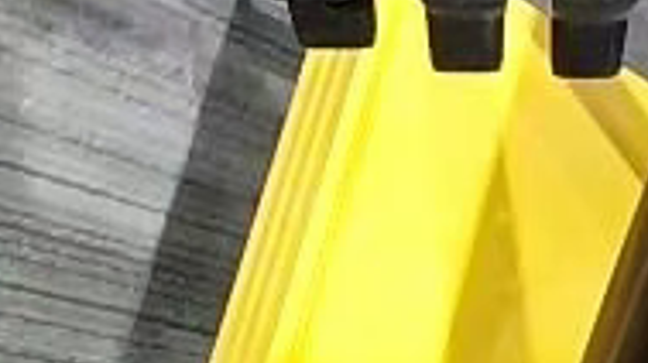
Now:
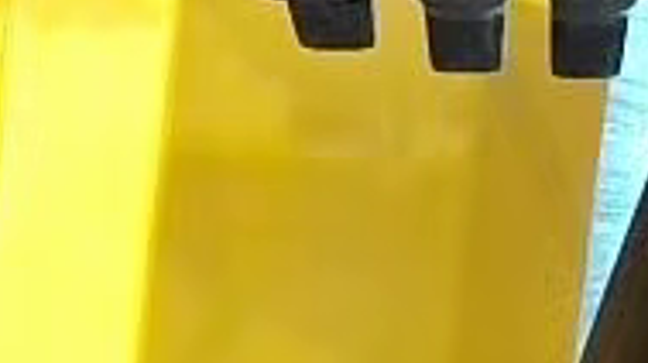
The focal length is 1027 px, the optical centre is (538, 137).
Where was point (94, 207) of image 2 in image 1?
out of view
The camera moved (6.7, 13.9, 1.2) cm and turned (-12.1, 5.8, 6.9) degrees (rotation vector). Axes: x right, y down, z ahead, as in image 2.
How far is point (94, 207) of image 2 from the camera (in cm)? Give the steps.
In image 1: out of view, so can't triangulate
Depth ≈ 44.1 cm
